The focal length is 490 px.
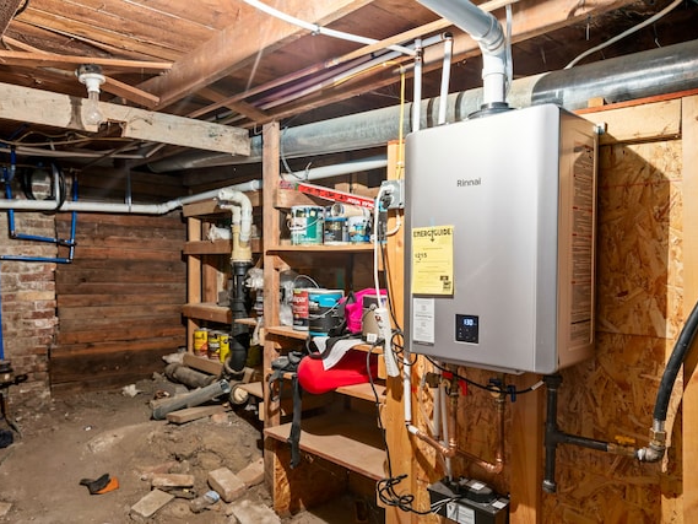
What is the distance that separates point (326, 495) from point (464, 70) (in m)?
2.25

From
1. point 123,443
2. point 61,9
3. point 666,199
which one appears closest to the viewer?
point 666,199

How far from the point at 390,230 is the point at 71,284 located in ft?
9.92

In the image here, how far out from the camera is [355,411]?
8.75 feet

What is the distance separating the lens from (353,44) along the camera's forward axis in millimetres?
1771

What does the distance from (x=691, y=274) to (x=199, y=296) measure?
11.9ft

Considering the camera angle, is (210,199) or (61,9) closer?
(61,9)

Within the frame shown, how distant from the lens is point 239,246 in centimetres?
308

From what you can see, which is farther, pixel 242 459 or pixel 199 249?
pixel 199 249

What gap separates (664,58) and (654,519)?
121cm

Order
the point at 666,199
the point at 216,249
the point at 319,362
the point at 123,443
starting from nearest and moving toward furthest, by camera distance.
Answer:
the point at 666,199
the point at 319,362
the point at 123,443
the point at 216,249

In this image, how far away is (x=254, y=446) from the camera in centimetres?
282

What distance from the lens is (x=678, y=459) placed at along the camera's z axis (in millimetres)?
1192

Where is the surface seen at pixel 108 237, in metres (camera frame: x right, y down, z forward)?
(-1.88, -0.19, 3.81)

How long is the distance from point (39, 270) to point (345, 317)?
8.89 feet

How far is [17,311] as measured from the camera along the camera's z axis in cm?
350

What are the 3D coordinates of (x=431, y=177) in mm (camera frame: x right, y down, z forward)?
(210, -216, 1247)

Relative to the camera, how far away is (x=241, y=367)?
3.15m

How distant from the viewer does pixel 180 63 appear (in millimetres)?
1924

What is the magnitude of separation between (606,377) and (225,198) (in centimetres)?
233

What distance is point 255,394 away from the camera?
8.96 ft

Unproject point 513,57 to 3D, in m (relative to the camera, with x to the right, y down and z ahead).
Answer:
(0.65, -0.81, 1.92)

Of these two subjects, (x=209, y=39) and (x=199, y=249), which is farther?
(x=199, y=249)
